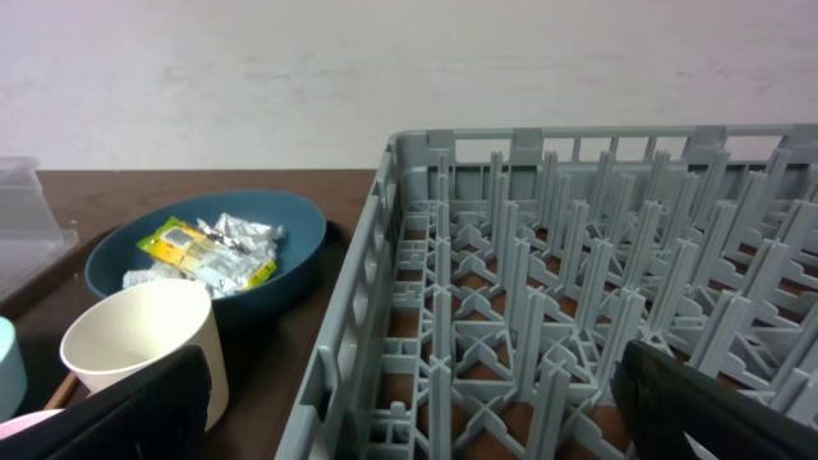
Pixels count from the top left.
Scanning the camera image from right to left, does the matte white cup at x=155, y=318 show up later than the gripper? yes
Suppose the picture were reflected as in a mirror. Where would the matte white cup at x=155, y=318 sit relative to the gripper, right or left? right
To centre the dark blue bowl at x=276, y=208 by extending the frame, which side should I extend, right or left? left
